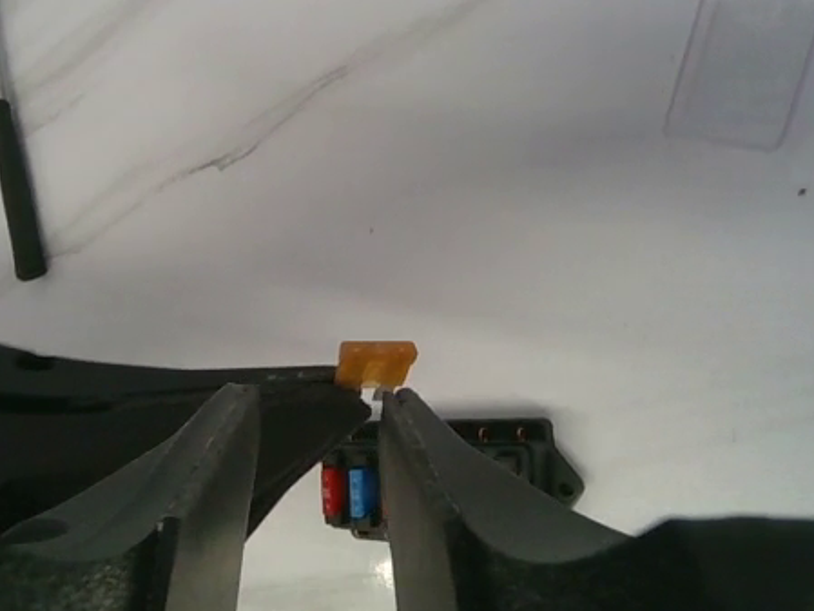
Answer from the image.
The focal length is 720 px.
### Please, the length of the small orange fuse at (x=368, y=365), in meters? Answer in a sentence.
Measured end to end, the small orange fuse at (x=368, y=365) is approximately 0.019 meters.

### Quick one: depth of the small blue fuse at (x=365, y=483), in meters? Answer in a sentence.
From the viewpoint of this photo, the small blue fuse at (x=365, y=483) is 0.287 meters away.

